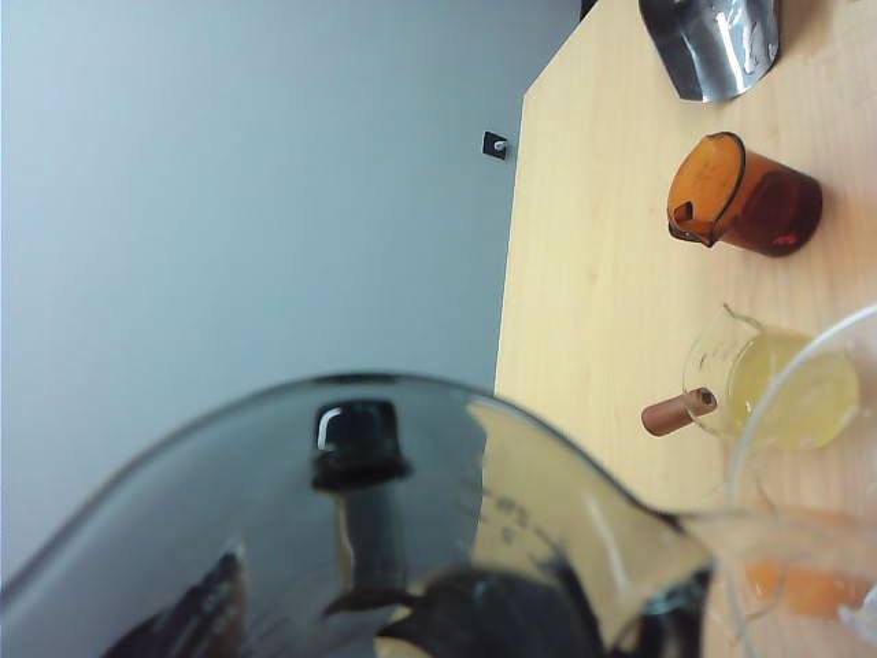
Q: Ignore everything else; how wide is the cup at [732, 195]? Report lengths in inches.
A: 1.9
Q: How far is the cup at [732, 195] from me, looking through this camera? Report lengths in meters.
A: 0.321
